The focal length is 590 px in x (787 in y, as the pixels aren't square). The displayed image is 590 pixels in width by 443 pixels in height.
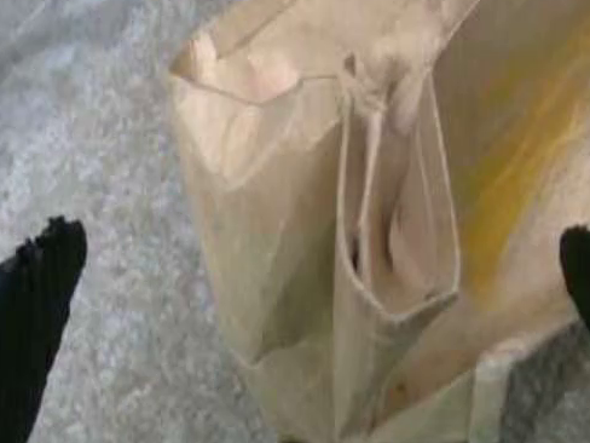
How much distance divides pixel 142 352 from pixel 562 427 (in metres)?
0.113

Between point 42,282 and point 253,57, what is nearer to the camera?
point 42,282

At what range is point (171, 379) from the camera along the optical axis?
167mm

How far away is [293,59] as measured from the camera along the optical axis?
14.2 cm

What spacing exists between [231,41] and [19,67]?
0.452 feet

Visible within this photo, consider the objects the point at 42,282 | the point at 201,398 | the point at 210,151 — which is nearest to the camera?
the point at 42,282

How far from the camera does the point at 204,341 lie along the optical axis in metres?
0.169

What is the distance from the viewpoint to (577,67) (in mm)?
162

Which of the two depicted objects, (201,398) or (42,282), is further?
(201,398)

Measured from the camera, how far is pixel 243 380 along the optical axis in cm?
16.1

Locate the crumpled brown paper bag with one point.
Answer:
[470, 109]

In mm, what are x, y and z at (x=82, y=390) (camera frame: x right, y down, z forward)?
(-64, 38, 173)

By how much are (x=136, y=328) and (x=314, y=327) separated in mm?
70

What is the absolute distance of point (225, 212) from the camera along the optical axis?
0.121m

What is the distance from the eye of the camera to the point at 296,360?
0.437 ft

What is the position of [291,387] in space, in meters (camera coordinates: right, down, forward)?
(-0.001, 0.029, 0.135)

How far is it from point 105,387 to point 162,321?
0.072ft

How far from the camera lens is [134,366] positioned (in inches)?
6.76
